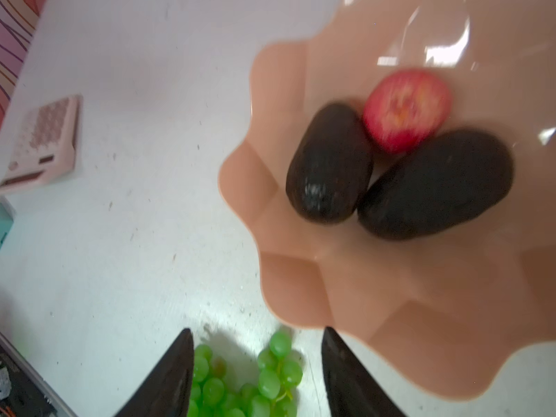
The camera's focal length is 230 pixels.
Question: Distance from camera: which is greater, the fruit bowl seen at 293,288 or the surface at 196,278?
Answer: The surface at 196,278

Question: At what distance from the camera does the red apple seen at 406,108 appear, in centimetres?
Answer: 16.8 cm

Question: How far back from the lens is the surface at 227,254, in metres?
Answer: 0.241 m

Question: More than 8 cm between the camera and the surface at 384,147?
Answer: Yes

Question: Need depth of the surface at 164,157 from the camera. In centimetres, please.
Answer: 27.6 cm

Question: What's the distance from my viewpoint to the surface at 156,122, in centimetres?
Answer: 28.5 cm

